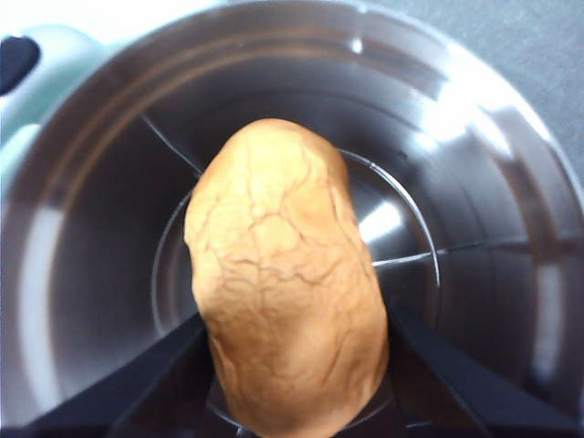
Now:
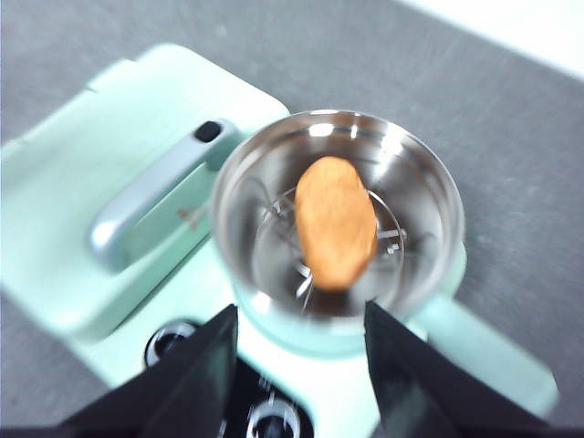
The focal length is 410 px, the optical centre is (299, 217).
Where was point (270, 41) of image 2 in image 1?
out of view
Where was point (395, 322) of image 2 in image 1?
on the gripper
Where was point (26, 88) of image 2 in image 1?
out of view
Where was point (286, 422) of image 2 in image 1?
out of view
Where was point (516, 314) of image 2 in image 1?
out of view
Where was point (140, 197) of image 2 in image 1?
out of view
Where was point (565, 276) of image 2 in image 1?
out of view
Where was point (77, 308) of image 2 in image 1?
out of view
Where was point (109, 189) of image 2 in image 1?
out of view
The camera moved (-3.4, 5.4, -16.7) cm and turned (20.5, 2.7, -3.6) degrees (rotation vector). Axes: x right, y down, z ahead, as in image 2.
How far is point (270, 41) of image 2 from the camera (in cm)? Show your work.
In image 1: out of view, so can't triangulate
Estimated depth ≈ 52.5 cm
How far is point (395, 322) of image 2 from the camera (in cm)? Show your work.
In image 1: it moves with the camera, so can't triangulate
Estimated depth ≈ 10.6 cm
